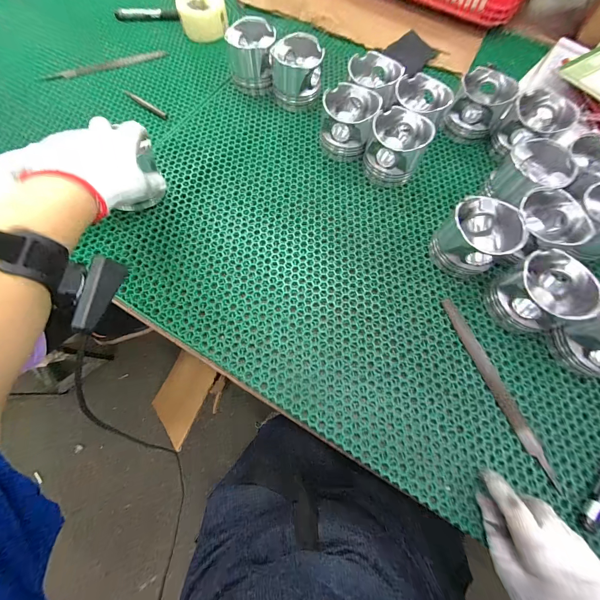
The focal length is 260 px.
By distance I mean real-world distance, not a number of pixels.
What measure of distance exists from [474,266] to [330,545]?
394 mm

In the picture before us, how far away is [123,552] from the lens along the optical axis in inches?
30.55

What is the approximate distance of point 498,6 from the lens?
0.51 meters

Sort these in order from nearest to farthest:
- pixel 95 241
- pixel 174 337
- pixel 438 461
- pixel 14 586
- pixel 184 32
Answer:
pixel 14 586 → pixel 438 461 → pixel 174 337 → pixel 95 241 → pixel 184 32

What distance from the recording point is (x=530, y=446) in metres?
0.31

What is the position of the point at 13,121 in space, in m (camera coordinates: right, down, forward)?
(-0.517, -0.321, 0.476)

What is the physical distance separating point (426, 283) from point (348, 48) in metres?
0.53

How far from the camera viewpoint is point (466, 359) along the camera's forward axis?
34.2 cm

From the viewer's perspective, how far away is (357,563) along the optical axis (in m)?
0.31

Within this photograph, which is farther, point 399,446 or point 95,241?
point 95,241

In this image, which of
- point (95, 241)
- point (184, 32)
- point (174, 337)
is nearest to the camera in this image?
point (174, 337)

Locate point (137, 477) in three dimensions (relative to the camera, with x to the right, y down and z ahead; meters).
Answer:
(-0.521, 0.568, 0.844)

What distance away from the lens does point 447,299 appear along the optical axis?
14.59 inches

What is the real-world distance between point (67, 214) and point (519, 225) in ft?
1.58

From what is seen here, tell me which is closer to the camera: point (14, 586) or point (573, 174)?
point (14, 586)

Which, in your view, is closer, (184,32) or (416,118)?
(416,118)

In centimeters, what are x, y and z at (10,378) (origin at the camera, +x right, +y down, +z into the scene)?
(-20.4, 5.5, 18.6)

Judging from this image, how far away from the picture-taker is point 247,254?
389 mm

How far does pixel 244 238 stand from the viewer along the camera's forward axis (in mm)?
398

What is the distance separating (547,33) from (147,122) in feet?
2.95

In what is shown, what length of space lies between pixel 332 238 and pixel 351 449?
0.926 ft

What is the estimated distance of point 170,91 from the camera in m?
0.51

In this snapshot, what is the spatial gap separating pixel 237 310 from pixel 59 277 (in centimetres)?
18.7
